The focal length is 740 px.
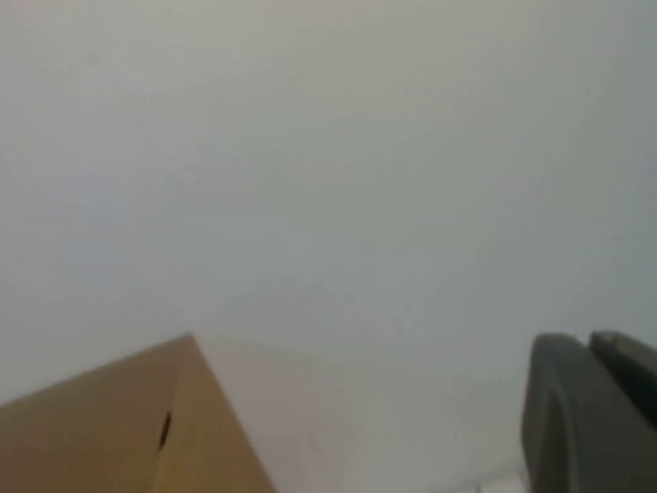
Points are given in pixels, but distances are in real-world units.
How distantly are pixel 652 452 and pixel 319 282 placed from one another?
607 mm

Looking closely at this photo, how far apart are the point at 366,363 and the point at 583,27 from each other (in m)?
0.351

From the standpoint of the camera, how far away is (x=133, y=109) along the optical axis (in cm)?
61.0

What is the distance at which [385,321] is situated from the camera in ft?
2.313

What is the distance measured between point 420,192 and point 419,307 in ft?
0.374

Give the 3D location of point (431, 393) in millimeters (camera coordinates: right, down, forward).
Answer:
(101, 145, 740)

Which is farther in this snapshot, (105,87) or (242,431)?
(242,431)

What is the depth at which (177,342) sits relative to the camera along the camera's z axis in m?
0.699

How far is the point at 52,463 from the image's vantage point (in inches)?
22.50

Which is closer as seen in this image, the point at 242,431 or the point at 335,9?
the point at 335,9

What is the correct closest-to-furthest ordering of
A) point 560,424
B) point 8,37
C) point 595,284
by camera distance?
point 560,424 < point 8,37 < point 595,284

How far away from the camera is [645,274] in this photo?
0.696 metres

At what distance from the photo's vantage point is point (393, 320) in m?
0.705

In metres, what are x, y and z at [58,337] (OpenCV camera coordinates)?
(-0.252, 0.086, 0.691)

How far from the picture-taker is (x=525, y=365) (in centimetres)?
73.0

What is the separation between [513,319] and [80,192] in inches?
16.09

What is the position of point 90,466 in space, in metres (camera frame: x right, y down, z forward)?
(-0.174, 0.162, 0.544)

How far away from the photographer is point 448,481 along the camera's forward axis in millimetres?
785

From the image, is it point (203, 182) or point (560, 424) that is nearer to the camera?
point (560, 424)

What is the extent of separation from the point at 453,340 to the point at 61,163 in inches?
15.39

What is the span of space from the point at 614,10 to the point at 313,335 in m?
0.376

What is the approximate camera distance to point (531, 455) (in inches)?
4.55

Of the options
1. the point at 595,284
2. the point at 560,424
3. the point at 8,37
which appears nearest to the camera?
the point at 560,424
